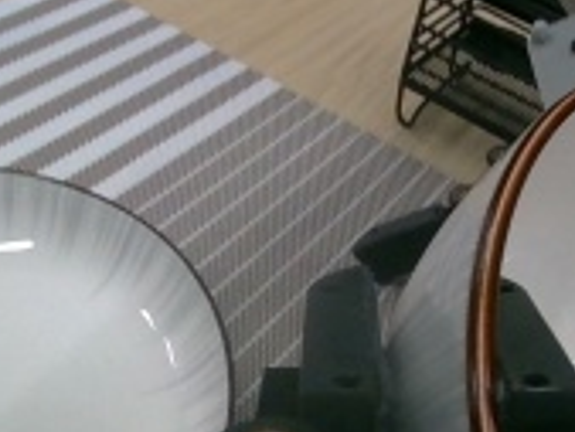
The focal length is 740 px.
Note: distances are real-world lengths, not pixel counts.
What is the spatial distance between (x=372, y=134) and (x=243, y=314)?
13.7cm

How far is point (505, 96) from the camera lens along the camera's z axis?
1.298 feet

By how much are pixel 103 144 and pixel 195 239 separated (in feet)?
0.23

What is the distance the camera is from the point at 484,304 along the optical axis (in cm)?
7.1

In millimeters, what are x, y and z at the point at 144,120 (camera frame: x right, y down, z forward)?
(-66, -44, 357)

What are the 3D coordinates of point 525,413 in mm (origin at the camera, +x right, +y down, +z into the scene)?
(22, 18, 66)

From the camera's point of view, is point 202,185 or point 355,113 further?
point 355,113

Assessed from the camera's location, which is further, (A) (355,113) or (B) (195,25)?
(B) (195,25)

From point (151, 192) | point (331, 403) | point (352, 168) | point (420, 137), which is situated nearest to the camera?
point (331, 403)

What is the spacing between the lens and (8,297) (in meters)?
0.27

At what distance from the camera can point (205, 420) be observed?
21.9cm

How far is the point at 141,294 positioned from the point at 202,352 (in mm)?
37

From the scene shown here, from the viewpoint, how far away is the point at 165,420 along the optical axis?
231 millimetres

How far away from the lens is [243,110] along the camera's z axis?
374 mm

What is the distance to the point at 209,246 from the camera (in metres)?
0.30

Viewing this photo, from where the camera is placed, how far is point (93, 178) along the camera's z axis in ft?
1.06

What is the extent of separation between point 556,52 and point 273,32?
0.805 feet

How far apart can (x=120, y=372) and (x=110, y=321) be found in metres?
0.02

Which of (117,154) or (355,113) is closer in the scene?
(117,154)

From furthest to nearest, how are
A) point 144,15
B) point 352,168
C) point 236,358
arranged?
point 144,15 → point 352,168 → point 236,358

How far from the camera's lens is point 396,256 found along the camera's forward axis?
287mm

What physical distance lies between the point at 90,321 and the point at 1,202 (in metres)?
0.05

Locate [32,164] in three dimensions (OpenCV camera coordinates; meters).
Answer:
(-0.108, -0.021, 0.325)
